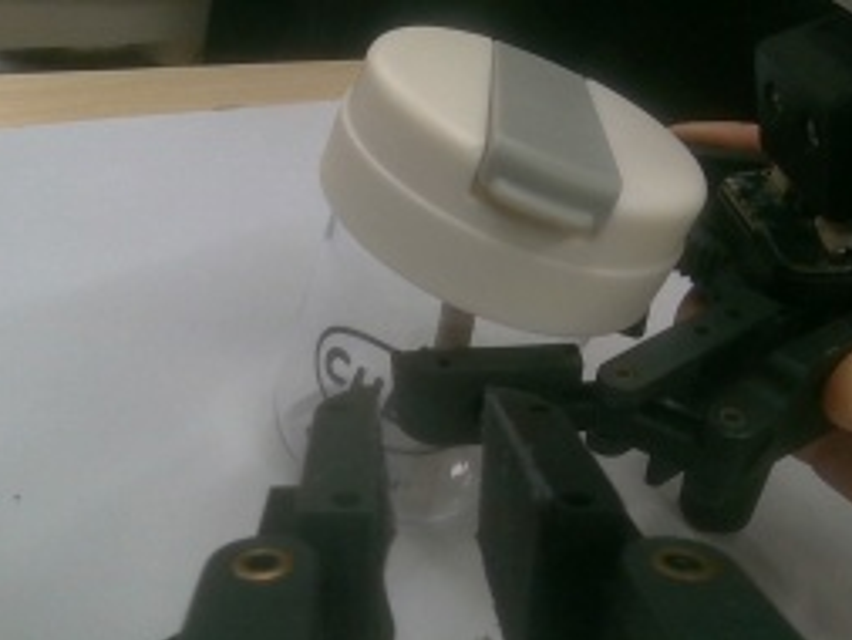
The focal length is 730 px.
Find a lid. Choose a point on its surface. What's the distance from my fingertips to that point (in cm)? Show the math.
Where the fingertips would meet: pixel (422, 453), depth ~ 11.4 cm
Lid: pixel (516, 190), depth ~ 12.8 cm
Ahead = object depth - fingertip depth = 12.8 - 11.4 = 1.4 cm
Right of the fingertips ~ 1.8 cm
Down from the fingertips ~ -4.5 cm
Total distance = sqrt(ahead**2 + right**2 + down**2) = sqrt(1.4**2 + 1.8**2 + (-4.5)**2) = 5.0 cm
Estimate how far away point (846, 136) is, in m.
0.14
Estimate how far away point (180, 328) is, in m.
0.26
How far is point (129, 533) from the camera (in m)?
0.19
